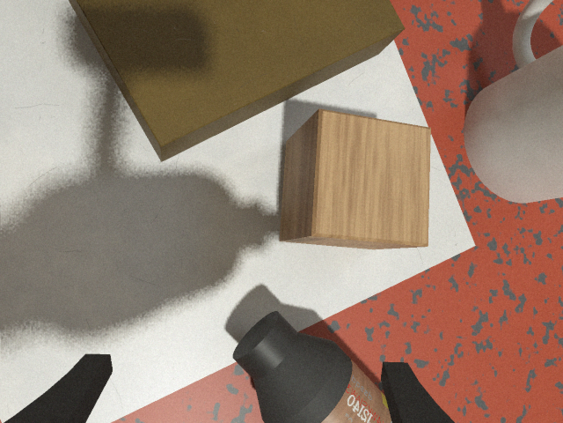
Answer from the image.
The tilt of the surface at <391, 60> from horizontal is 0 deg.
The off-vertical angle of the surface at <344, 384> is 61 deg.
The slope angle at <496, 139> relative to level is 90 deg.
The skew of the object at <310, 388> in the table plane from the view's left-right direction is 46 deg.
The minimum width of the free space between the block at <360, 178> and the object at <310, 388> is 0.035 metres.
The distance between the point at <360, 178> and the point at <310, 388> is 0.094 metres.
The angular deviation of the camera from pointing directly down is 16 deg.
